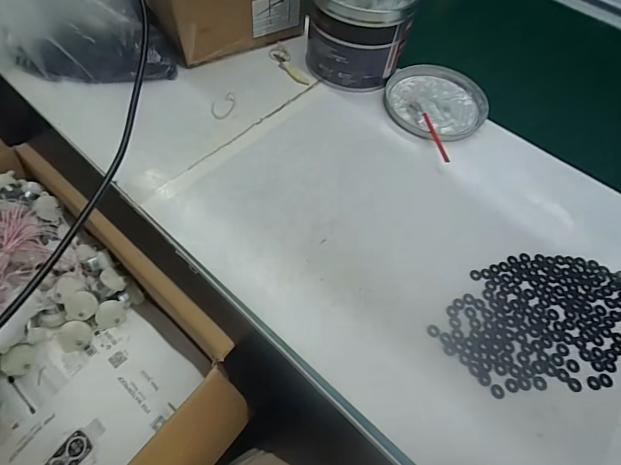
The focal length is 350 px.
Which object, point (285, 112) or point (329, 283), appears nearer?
point (329, 283)

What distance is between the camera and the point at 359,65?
432 mm

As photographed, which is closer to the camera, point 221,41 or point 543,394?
point 543,394

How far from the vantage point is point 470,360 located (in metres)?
0.296

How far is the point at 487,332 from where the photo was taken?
1.015 feet

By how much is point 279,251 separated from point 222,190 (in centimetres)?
9.3

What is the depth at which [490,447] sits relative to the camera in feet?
0.876

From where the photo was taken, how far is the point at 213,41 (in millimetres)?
445

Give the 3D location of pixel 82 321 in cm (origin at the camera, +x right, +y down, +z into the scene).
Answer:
(-26.5, 10.3, 41.1)

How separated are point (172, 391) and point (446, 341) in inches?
11.77

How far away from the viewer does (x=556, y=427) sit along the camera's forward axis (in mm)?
273

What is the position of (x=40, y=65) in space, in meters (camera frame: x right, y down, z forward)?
(-0.320, -0.197, 0.418)

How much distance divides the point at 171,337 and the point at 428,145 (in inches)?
15.21

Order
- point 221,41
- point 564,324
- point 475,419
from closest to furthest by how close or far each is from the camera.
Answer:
point 475,419, point 564,324, point 221,41

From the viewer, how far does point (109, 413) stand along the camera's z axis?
1.243ft

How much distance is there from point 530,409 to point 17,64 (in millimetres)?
649

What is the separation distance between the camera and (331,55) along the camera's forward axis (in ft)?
1.416

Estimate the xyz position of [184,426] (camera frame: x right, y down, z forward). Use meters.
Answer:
(-0.115, 0.177, 0.322)

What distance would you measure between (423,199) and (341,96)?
177 mm

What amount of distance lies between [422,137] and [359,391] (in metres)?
0.292

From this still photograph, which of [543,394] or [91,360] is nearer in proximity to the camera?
[543,394]

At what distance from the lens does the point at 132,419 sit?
378 millimetres

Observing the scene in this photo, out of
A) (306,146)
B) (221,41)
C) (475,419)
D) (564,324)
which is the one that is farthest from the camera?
(221,41)
